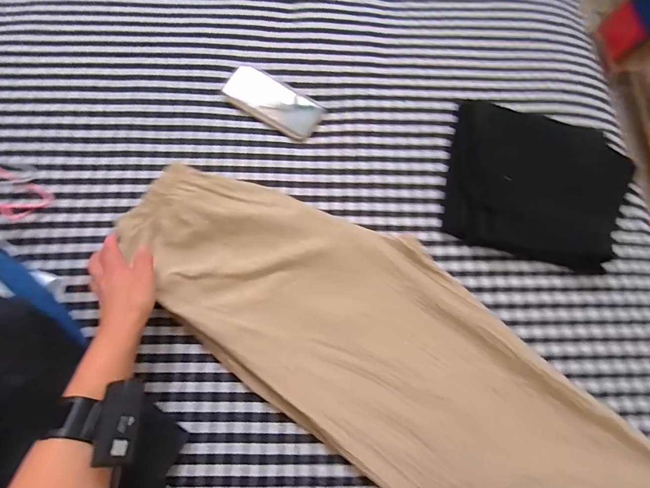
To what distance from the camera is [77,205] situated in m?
0.554

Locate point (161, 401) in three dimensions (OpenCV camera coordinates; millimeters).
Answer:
(-220, 211, 471)

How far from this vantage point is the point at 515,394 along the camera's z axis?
1.558ft

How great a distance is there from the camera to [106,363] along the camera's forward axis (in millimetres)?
368

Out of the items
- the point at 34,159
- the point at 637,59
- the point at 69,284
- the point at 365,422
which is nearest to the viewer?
the point at 365,422

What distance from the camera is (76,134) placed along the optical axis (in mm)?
582

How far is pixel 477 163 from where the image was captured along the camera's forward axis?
55.4 centimetres

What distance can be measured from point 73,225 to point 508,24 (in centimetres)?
85.3

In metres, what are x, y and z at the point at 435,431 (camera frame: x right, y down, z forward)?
(0.149, 0.252, 0.473)

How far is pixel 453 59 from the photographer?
63.7cm

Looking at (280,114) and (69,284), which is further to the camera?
(280,114)

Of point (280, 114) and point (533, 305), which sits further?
point (280, 114)

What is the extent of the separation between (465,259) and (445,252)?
0.033 m

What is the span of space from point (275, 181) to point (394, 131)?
0.221m

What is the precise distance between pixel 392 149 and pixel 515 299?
299 millimetres

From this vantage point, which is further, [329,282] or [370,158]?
[370,158]

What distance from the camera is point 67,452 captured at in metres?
0.309

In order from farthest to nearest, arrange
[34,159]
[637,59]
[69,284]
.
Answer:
1. [637,59]
2. [34,159]
3. [69,284]

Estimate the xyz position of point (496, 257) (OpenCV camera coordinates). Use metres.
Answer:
(0.262, 0.021, 0.535)

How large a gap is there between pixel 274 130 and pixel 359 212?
20.4cm

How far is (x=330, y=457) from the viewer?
17.92 inches

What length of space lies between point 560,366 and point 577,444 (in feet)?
0.327

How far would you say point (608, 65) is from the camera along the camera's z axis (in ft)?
5.007
